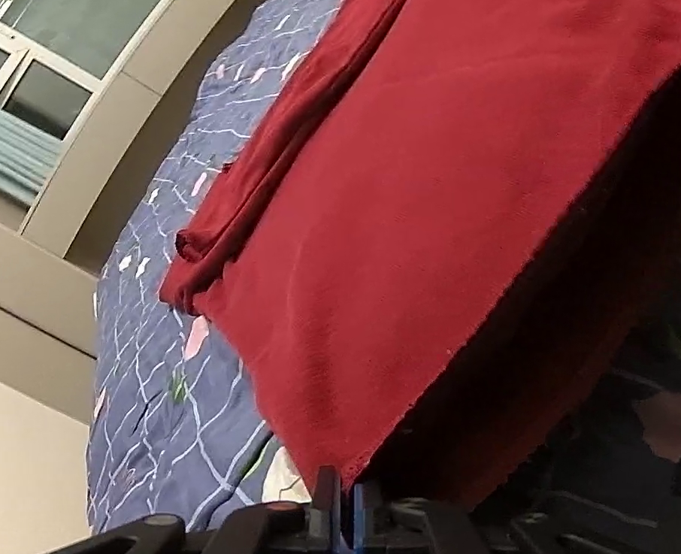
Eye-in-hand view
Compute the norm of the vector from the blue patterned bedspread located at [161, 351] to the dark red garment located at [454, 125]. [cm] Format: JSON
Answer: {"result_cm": 36}
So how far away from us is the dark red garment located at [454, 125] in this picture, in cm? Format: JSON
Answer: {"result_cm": 24}
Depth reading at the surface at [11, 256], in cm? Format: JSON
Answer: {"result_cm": 179}
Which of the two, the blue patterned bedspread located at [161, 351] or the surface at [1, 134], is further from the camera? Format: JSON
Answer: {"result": "surface at [1, 134]"}
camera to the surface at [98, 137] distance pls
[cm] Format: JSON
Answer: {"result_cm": 183}
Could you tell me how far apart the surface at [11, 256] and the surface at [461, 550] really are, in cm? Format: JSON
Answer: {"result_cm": 210}
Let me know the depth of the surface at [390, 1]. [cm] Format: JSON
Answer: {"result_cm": 45}
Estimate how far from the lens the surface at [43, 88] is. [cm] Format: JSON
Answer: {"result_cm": 226}
